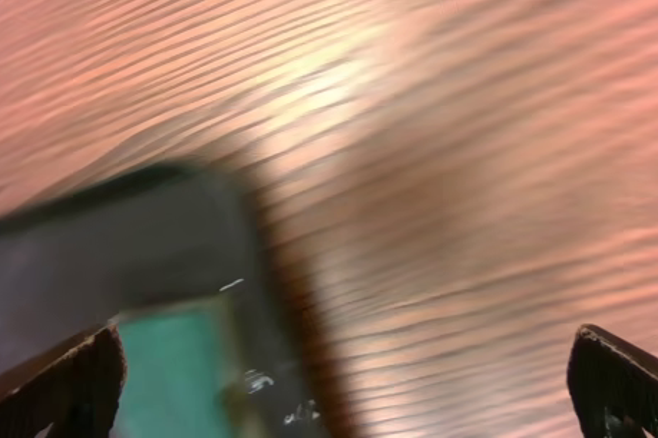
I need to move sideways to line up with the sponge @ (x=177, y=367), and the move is 8.3 centimetres to the left.
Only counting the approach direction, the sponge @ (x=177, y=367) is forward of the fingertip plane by 9.7 centimetres.
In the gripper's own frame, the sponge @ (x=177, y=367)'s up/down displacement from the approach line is 10.9 centimetres down.
